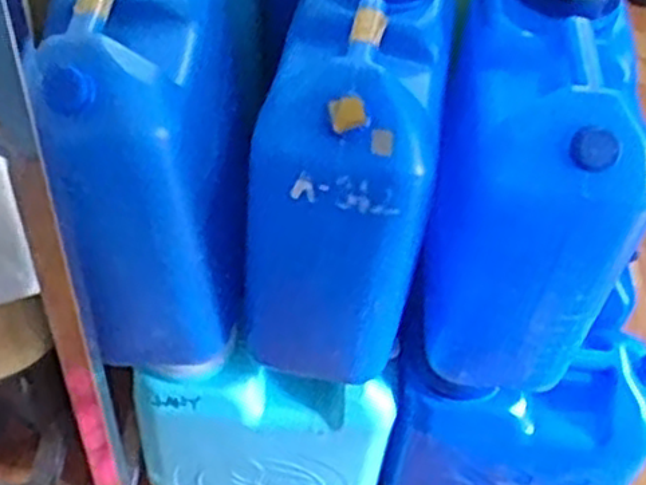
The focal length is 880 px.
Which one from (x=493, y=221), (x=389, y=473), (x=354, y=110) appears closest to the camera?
(x=354, y=110)

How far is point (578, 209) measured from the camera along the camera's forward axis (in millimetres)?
780

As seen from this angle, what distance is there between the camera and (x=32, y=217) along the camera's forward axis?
0.731m

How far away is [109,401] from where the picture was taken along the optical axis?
1071 mm

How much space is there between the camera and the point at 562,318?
92.9 cm

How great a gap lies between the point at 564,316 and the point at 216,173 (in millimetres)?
393

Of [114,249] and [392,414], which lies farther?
[392,414]

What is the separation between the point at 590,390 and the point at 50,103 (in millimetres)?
767

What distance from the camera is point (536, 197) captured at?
77.5 cm

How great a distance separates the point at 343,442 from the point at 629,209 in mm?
550

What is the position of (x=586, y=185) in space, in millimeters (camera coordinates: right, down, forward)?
(230, -50, 757)

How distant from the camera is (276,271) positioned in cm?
91.8

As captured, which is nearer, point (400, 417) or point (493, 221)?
point (493, 221)

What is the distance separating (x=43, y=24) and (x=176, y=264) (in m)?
0.280

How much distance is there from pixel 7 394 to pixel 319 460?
446mm

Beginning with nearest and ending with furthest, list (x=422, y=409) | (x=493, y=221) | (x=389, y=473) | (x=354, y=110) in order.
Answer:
(x=354, y=110), (x=493, y=221), (x=422, y=409), (x=389, y=473)

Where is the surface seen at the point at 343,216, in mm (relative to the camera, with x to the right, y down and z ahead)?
(19, -25, 806)

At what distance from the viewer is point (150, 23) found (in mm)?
862

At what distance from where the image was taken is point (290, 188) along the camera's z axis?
0.793m

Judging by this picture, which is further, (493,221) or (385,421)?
(385,421)

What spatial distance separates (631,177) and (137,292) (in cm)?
50.1

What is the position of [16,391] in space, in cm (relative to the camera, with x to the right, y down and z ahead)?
(-42.4, 20.4, 126.1)

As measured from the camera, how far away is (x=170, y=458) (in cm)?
121.1
